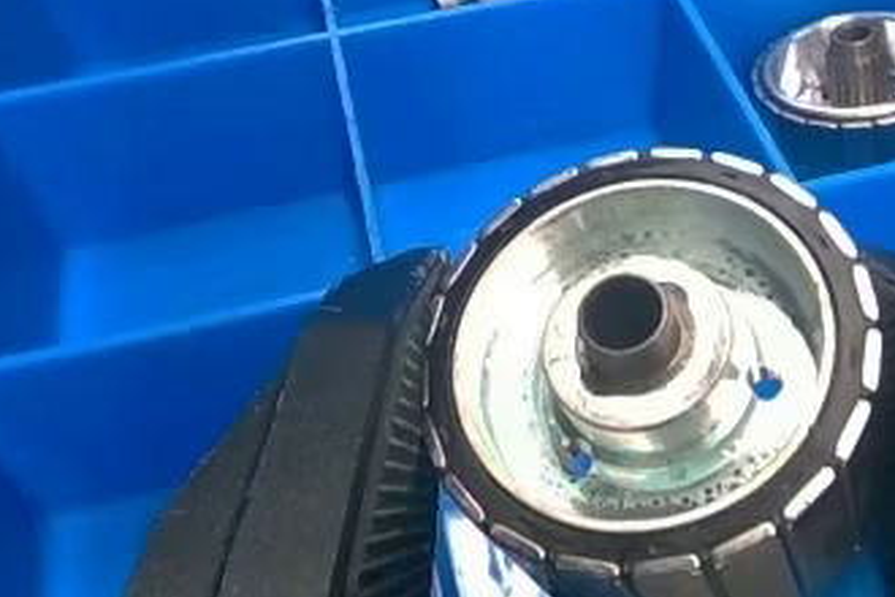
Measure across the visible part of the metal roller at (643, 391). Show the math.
True span ≈ 3.4 cm
Edge pixels: (431, 361), (872, 424)
Span in pixels = sqrt((872 - 431)^2 + (424 - 361)^2) = 445 px
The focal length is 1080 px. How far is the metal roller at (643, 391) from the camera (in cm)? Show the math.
Depth = focal length * true span / span in pixels = 1080 * 3.4 / 445 = 8.3 cm
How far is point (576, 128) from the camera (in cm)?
19.2
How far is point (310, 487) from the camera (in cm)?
6.6
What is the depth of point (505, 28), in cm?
17.4
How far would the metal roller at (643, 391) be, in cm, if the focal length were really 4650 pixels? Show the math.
Depth = focal length * true span / span in pixels = 4650 * 3.4 / 445 = 35.5 cm
